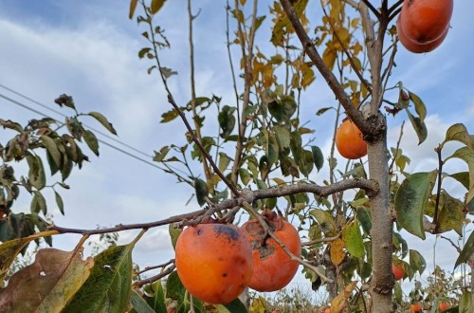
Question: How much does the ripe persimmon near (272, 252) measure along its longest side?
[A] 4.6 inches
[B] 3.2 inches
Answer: B

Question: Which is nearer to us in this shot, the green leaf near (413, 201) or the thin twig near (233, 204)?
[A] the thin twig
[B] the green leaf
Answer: A

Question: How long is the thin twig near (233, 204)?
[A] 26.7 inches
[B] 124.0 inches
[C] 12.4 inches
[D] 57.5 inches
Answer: C

